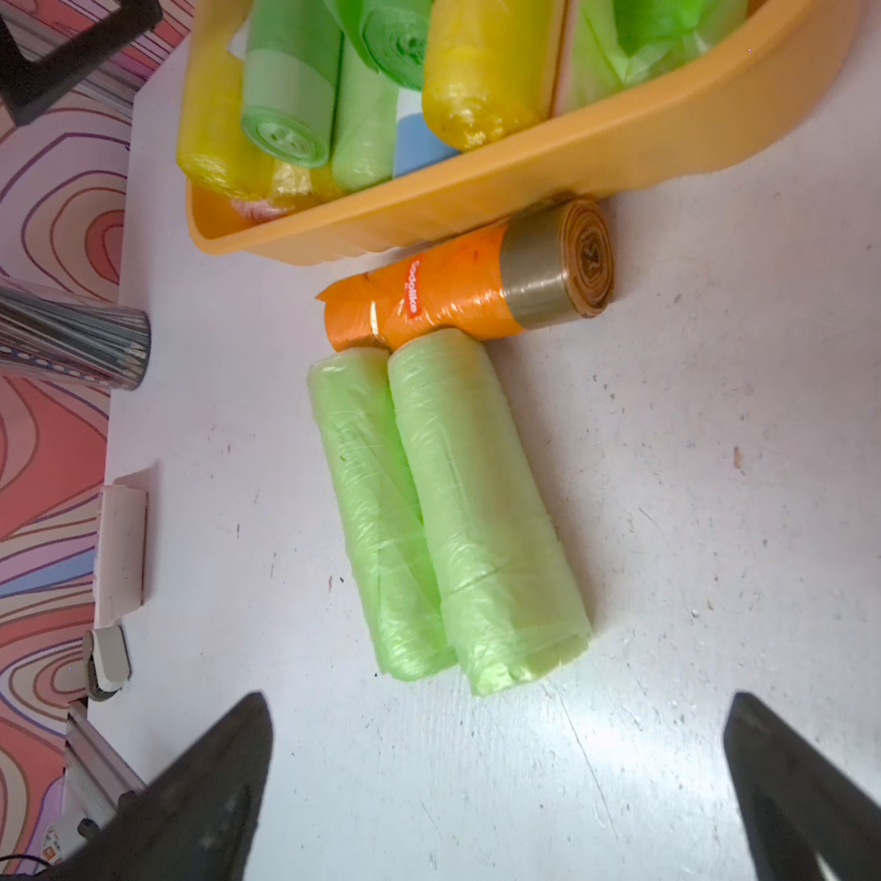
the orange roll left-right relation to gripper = left
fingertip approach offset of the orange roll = 15.7 cm
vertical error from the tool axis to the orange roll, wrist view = up 4.5 cm
